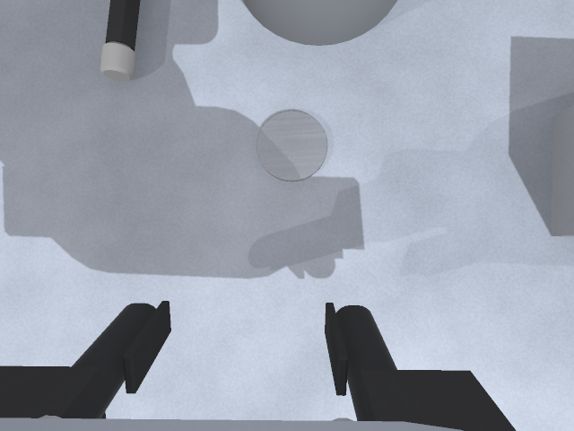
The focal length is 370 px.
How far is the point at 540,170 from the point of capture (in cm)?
12.6

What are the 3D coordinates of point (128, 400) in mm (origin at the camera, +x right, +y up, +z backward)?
(-53, -62, -125)

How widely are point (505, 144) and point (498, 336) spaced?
0.064 metres

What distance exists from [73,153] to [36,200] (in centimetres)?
2.1

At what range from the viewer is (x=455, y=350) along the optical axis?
0.122m

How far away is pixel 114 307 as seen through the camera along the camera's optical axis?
128 mm

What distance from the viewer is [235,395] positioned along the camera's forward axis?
0.406 feet

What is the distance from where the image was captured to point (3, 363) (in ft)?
0.418

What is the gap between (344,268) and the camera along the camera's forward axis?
0.126 m

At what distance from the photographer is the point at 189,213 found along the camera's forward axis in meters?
0.129

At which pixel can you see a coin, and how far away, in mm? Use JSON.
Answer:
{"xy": [291, 145], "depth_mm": 128}

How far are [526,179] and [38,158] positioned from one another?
17.1cm

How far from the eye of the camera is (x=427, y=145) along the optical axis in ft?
0.420

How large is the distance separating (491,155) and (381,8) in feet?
0.200

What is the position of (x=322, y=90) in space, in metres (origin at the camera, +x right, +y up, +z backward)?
(0.012, 0.044, -0.131)
